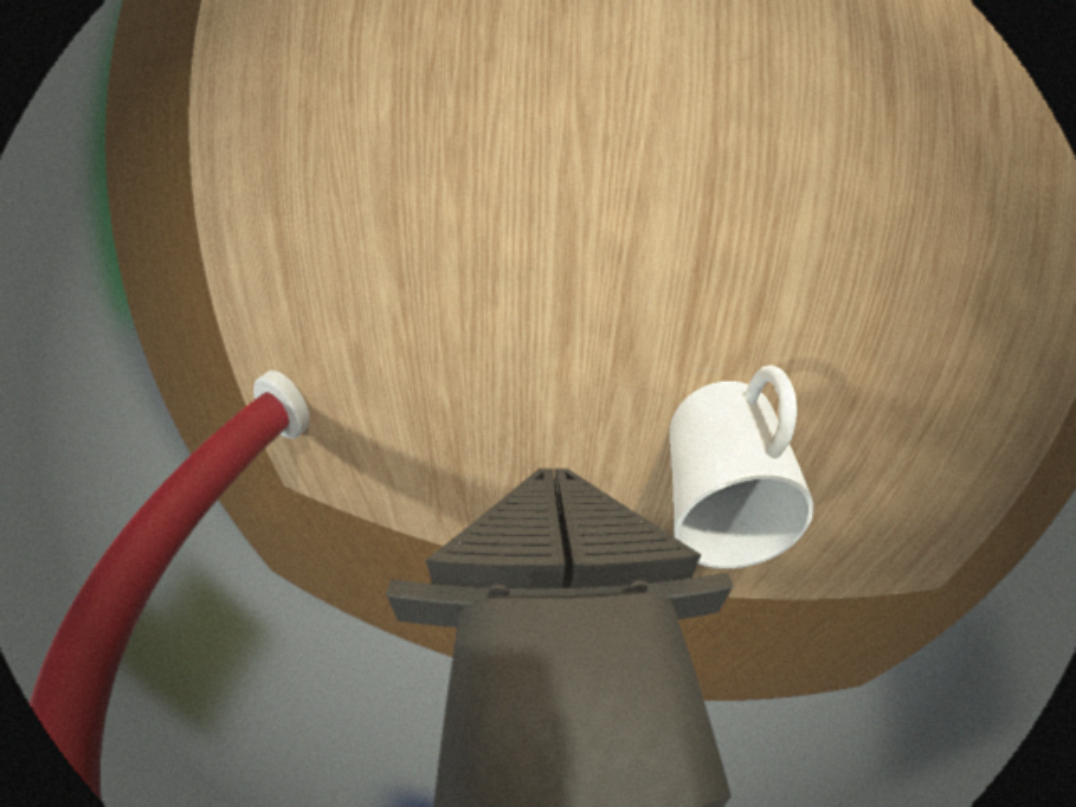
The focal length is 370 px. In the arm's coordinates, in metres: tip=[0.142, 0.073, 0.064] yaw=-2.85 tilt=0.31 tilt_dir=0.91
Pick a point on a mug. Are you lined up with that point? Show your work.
Mug: at (733, 453)
Going straight down, the gripper lands at: (592, 342)
Error right in the image ≈ 0.093 m
Error up in the image ≈ -0.017 m
Image right, in the arm's axes = (cos(yaw), sin(yaw)) = (cos(-2.85), sin(-2.85)) = (-0.958, -0.287)
Image up, in the arm's axes = (-sin(yaw), cos(yaw)) = (0.287, -0.958)
Move = error right * image right + error up * image up = 0.093 * (-0.958, -0.287) + (-0.017) * (0.287, -0.958) = (-0.094, -0.010) m
Target = tip + move = (0.142, 0.073) + (-0.094, -0.010) = (0.048, 0.063) m
Length of the move = sqrt((-0.094)^2 + (-0.010)^2) = 0.095 m
Lined up (within 0.02 m)? 0.095 >= 0.02, so no
